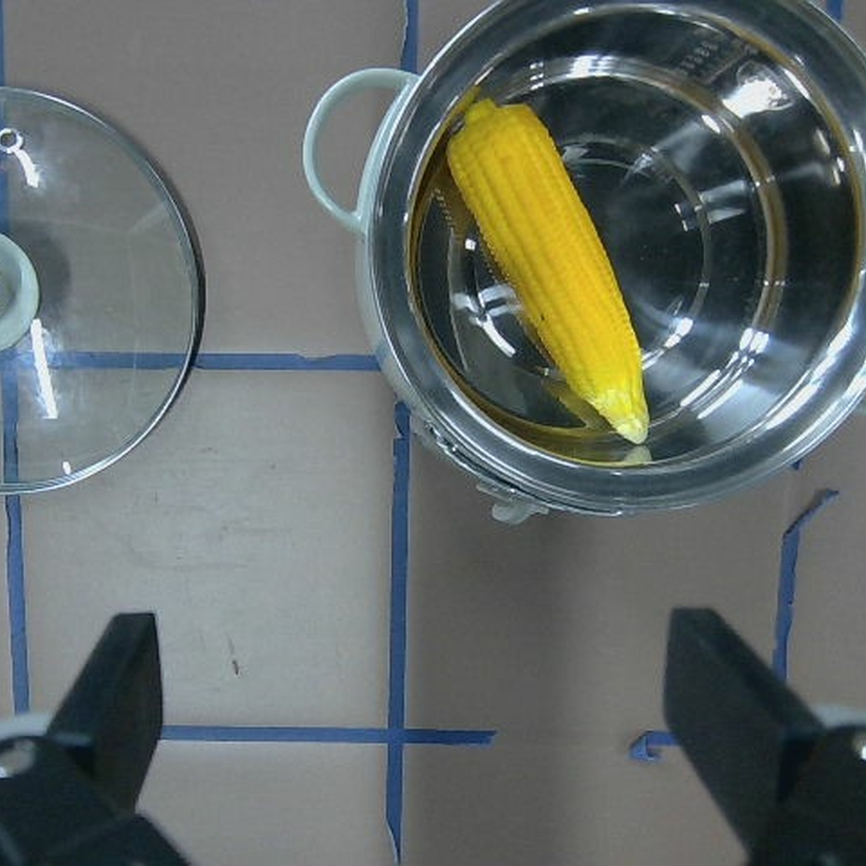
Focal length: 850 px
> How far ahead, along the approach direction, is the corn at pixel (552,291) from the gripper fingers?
27.3 centimeters.
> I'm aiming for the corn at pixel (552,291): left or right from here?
Right.
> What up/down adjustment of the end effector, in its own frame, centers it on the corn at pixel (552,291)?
5.2 centimeters up.
